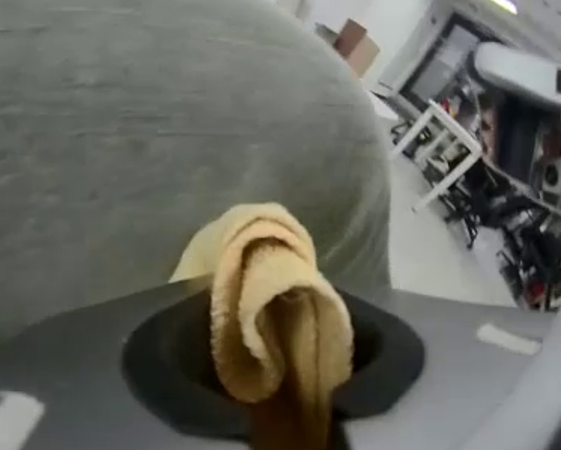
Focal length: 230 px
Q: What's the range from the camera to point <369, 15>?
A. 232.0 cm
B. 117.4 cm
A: A.
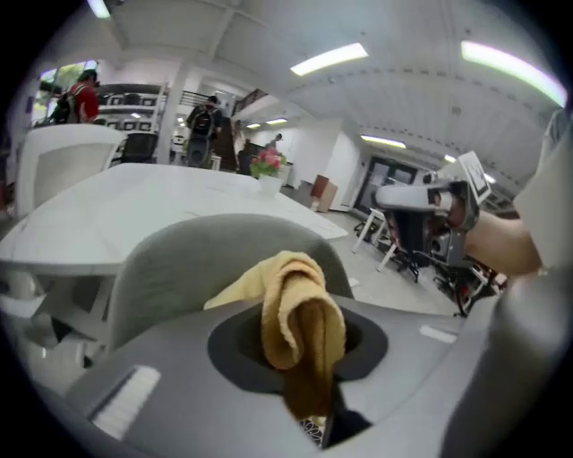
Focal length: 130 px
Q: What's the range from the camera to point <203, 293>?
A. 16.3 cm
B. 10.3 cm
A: B.
